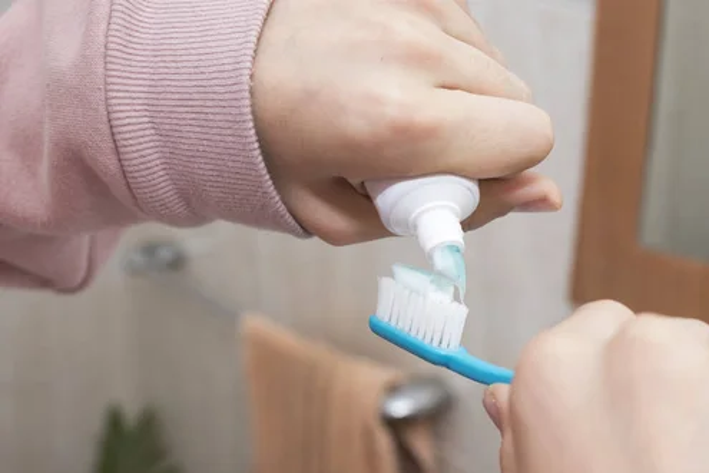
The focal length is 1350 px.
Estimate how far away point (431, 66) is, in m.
0.370
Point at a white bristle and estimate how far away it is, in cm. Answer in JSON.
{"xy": [421, 314], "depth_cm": 39.7}
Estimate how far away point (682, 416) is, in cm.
31.0
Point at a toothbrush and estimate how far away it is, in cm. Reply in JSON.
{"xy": [430, 330], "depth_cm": 39.6}
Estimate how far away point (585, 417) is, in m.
0.318
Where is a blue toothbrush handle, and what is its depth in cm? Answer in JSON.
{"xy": [443, 356], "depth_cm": 38.6}
